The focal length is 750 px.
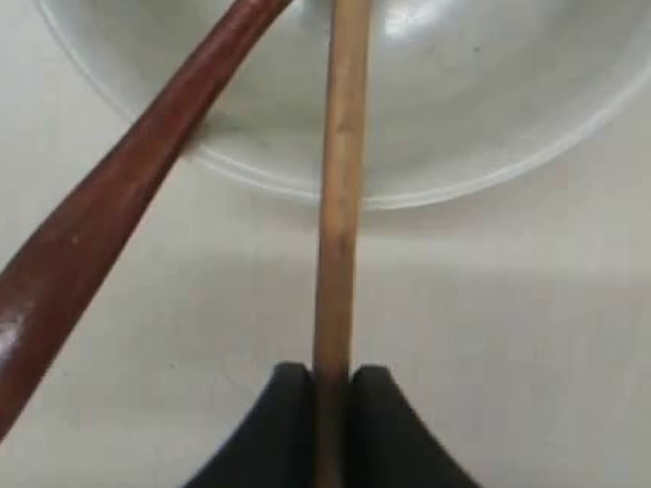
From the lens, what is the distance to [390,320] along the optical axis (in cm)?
19.0

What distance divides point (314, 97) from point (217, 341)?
0.068 metres

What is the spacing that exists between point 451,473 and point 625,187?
0.118m

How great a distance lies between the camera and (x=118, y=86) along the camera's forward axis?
5.40 inches

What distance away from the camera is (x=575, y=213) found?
0.597ft

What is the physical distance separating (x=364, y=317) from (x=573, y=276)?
52mm

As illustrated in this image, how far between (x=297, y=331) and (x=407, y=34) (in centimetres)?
7.8

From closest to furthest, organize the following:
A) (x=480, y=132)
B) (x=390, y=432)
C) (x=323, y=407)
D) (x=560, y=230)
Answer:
1. (x=390, y=432)
2. (x=323, y=407)
3. (x=480, y=132)
4. (x=560, y=230)

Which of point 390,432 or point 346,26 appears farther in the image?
point 346,26

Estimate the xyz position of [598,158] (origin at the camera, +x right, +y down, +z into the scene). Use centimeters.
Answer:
(6.4, -2.0, 18.0)

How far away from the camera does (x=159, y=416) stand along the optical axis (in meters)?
0.200

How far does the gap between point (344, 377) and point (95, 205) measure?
0.049m

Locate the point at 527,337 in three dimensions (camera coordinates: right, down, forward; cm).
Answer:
(5.0, 2.3, 18.7)

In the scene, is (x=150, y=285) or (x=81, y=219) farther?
(x=150, y=285)

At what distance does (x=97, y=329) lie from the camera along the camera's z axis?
0.199 m

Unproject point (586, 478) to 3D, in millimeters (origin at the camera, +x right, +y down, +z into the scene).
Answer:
(64, 58, 190)

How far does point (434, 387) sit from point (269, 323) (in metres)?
0.045

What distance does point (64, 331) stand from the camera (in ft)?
0.395

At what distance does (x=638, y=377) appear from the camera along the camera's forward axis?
0.185m

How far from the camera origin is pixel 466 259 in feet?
0.610

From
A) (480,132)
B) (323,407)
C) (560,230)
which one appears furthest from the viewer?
(560,230)

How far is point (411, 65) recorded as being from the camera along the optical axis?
0.179 meters
